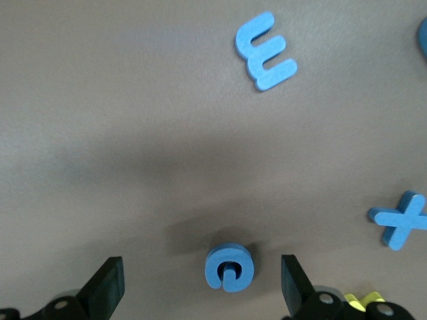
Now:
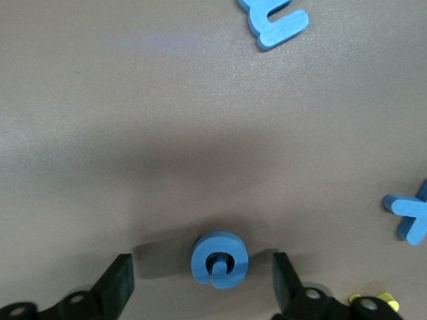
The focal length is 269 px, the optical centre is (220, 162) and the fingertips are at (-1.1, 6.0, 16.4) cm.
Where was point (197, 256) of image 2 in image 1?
[210, 266]
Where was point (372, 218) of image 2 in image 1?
[359, 228]
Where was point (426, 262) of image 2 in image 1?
[408, 264]
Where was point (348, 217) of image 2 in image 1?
[339, 227]
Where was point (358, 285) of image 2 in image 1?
[350, 285]
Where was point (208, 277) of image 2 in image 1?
[220, 283]
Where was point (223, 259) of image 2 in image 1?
[232, 267]
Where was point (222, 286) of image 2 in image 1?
[232, 290]
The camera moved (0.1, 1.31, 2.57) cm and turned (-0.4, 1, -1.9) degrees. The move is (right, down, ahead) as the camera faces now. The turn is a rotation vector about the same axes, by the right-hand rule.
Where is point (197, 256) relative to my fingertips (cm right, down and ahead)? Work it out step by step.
Same point in image 1: (210, 266)
Lens distortion: small
Corrected for the turn = (210, 266) rotated by (0.4, -1, 1.9) degrees = (202, 263)
Parallax in y = 263 - 256 = 7 px, too small to triangulate
Depth ≈ 14.0 cm
Right of the camera = (x - centre x) × depth / focal length = (197 - 220) × 14.0 / 269 = -1.2 cm
Down from the camera = (y - centre y) × depth / focal length = (256 - 162) × 14.0 / 269 = 4.9 cm
Offset = (right, down, depth) - fingertips = (-1.2, 4.9, 14.0) - (-1.1, 6.0, 16.4) = (-0.1, -1.1, -2.4) cm
Between the fingers? maybe
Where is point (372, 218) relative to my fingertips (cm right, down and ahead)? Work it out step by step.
Same point in image 1: (359, 228)
Lens distortion: small
Corrected for the turn = (359, 228) rotated by (0.4, -1, 1.9) degrees = (351, 230)
Parallax in x = 351 - 372 = -21 px
Pixels from centre = 351 - 220 = 131 px
Depth = (focal length × move right - pixels from centre × move ahead) / parallax = (269 × 0.1 - 131 × 2.57) / (-21) = (26.9 - 336.67) / (-21) = -309.77 / (-21) = 14.8 cm
Right of the camera = (x - centre x) × depth / focal length = (372 - 220) × 14.8 / 269 = 8.4 cm
Down from the camera = (y - centre y) × depth / focal length = (218 - 162) × 14.8 / 269 = 3.1 cm
Offset = (right, down, depth) - fingertips = (8.4, 3.1, 14.8) - (-1.1, 6.0, 16.4) = (9.5, -2.9, -1.6) cm
Between the fingers? no
